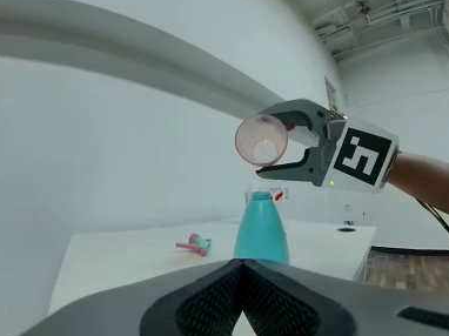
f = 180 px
What's the grasp width for the cup? I need it in centimetres.
Answer: In reality, the cup is 7.8 centimetres wide.
I need the actual distance from the cup located at column 260, row 140 to the bottle located at column 262, row 226, not the on-screen one. I need it in centimetres.
Answer: The 3D distance between the cup and the bottle comes to 12.8 centimetres.
How far into the scene is the cup, counting from the camera? I need it in centimetres.
Answer: The camera sees the cup at a depth of 26.8 centimetres.
distance from camera to the bottle? I need it in centimetres.
Answer: From the viewpoint of this photo, the bottle is 21.4 centimetres away.
